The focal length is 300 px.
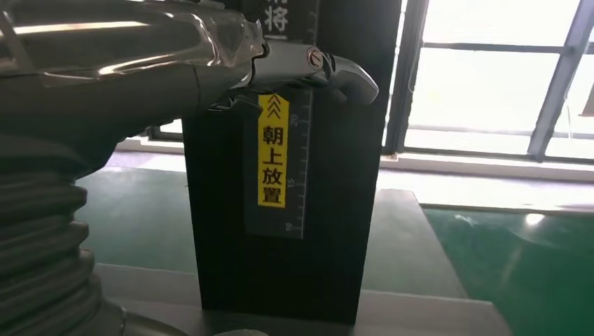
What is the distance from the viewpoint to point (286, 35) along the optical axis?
0.20 metres
